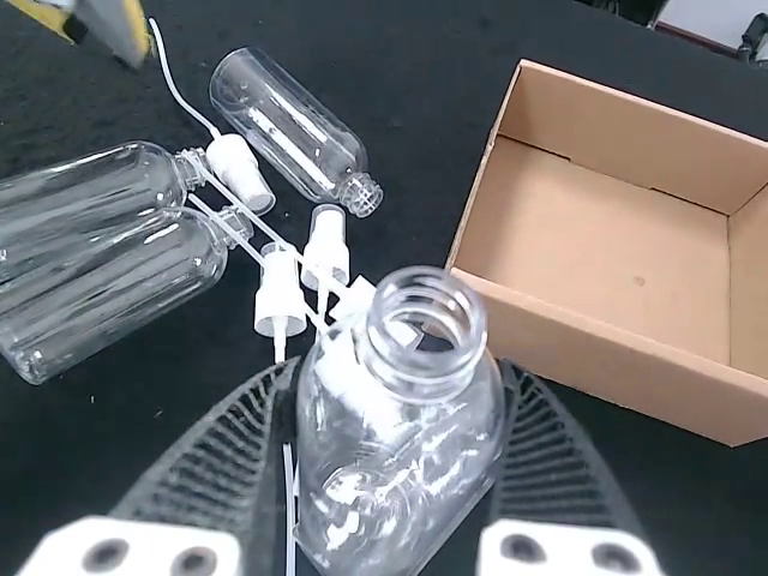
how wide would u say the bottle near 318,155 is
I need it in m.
0.04 metres
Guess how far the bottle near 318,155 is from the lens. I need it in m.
0.27 metres
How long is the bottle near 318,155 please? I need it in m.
0.11 metres
